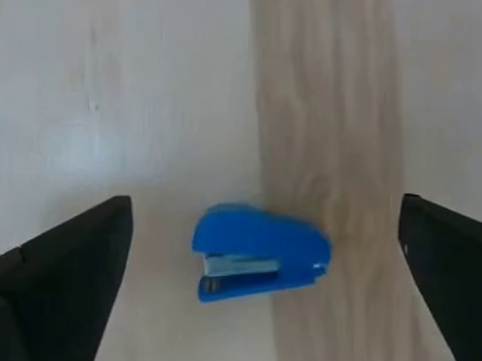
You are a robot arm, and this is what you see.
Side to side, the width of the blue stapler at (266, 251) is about 2.4 cm.
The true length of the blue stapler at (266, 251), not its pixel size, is 3.5 cm.
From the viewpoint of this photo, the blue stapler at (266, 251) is 11.4 cm away.
